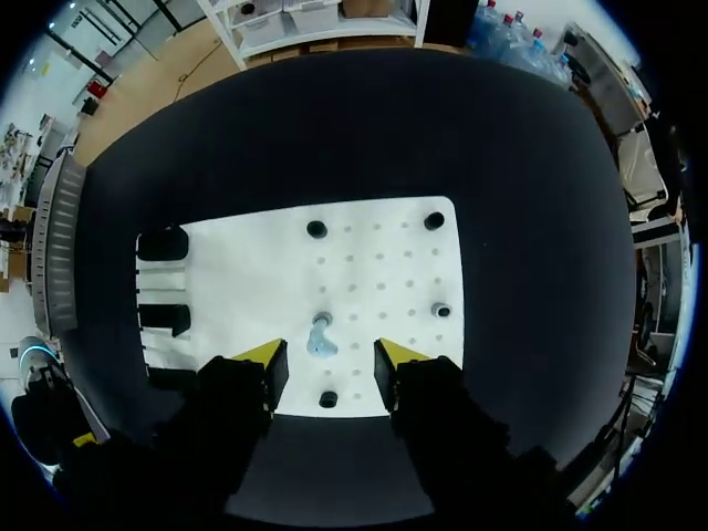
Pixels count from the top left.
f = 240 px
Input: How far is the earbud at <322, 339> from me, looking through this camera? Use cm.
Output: 12.8 centimetres
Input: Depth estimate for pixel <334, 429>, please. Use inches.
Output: 6.0 inches
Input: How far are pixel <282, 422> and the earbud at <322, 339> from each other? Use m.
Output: 0.103 metres
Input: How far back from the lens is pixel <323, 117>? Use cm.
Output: 17.3 centimetres
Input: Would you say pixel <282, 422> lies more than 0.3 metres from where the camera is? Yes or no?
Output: no
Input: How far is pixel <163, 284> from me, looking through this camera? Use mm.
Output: 170 millimetres
